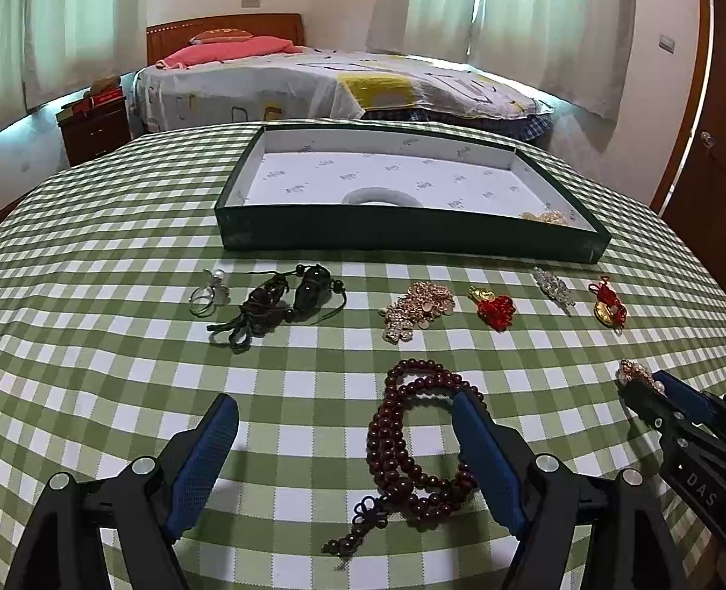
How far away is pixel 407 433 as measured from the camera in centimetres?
13.6

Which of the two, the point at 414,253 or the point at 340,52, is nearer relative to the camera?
the point at 414,253

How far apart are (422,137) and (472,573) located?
0.41m

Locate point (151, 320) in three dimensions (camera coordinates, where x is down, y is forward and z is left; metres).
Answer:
(0.014, 0.164, 0.123)

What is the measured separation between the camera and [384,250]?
0.23 metres

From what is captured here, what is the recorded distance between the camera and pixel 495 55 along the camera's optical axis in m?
1.33

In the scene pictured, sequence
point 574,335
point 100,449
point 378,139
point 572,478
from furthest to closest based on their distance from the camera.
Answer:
point 378,139
point 574,335
point 100,449
point 572,478

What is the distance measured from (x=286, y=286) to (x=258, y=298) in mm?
18

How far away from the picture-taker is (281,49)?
5.659ft

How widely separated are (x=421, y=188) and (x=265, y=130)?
0.628 feet

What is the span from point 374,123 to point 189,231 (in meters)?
0.43

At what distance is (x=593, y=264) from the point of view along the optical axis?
0.26 m

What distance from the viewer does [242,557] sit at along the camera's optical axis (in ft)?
0.29

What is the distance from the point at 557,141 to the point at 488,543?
1.91 m

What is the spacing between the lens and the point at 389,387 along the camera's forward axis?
142 millimetres

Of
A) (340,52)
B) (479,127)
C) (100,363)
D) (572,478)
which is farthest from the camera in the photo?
(340,52)

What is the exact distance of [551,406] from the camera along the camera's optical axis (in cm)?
14.9

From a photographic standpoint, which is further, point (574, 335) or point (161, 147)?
point (161, 147)

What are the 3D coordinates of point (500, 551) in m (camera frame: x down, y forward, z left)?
(0.103, 0.096, -0.058)

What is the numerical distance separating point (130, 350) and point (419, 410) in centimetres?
15.7

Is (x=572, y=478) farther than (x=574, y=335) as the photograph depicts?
No

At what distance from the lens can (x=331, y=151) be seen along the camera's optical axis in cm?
36.4

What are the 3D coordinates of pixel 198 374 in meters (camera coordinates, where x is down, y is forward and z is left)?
(0.038, 0.145, 0.081)
